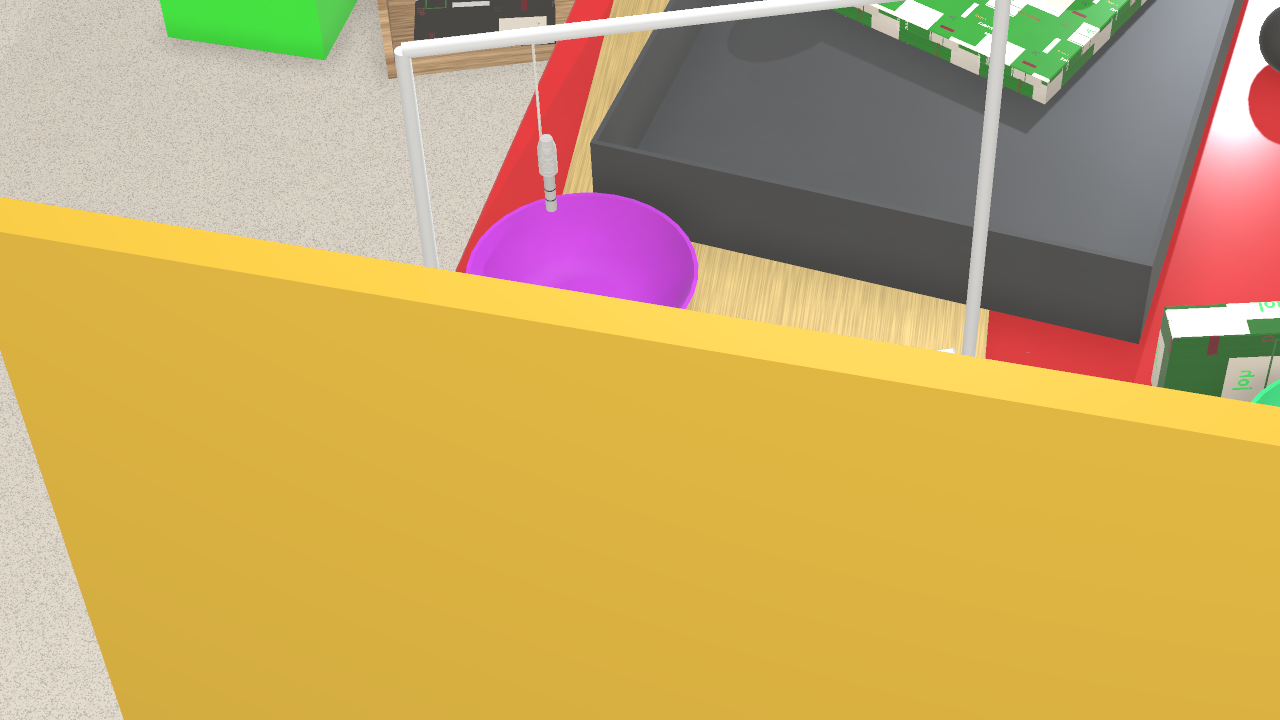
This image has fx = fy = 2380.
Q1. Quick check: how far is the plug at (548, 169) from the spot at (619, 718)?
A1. 34cm.

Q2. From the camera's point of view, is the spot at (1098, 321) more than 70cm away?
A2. Yep.

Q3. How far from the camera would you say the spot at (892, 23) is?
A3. 186cm.

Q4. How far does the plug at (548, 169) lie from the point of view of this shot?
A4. 134cm.

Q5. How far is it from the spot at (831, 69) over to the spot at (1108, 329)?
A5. 34cm.

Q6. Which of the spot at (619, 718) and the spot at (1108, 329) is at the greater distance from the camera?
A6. The spot at (1108, 329).

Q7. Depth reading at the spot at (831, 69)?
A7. 184cm.

